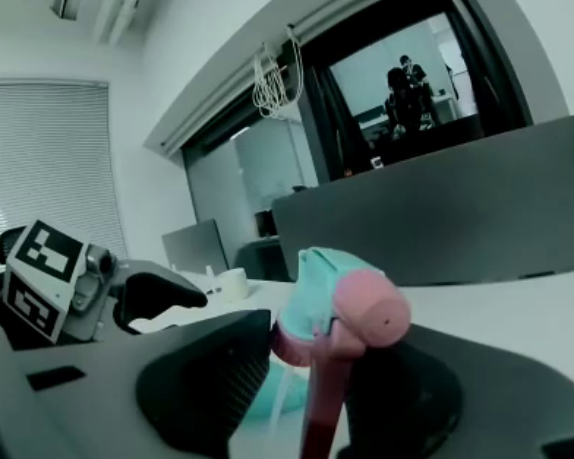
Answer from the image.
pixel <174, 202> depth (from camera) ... 1716 mm
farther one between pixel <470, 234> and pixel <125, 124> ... pixel <125, 124>
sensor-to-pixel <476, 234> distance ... 297 mm
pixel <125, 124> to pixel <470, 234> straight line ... 2106 mm
